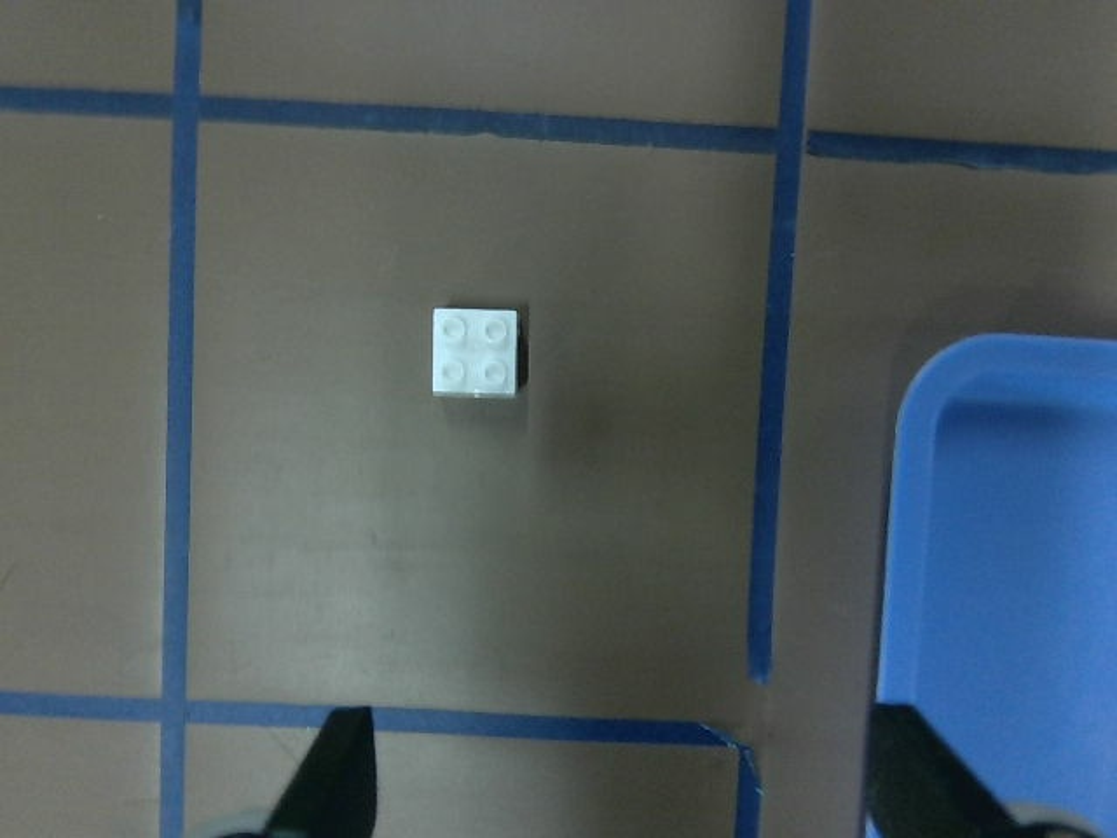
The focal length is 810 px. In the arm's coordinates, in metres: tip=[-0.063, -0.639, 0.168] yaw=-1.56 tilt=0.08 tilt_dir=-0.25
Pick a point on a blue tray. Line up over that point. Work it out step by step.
Blue tray: at (999, 641)
Where the gripper would land: (588, 546)
Gap right in the picture ≈ 0.170 m
Gap up in the picture ≈ -0.043 m
Picture right, in the arm's axes = (cos(yaw), sin(yaw)) = (cos(-1.56), sin(-1.56)) = (0.011, -1.000)
Picture up, in the arm's axes = (-sin(yaw), cos(yaw)) = (1.000, 0.011)
Move = gap right × picture right + gap up × picture up = 0.170 × (0.011, -1.000) + (-0.043) × (1.000, 0.011) = (-0.041, -0.170) m
Target = tip + move = (-0.063, -0.639) + (-0.041, -0.170) = (-0.104, -0.809) m
Length of the move = √((-0.041)² + (-0.170)²) = 0.175 m
Lined up to begin with (within 0.02 m)? 0.175 ≥ 0.02, so no
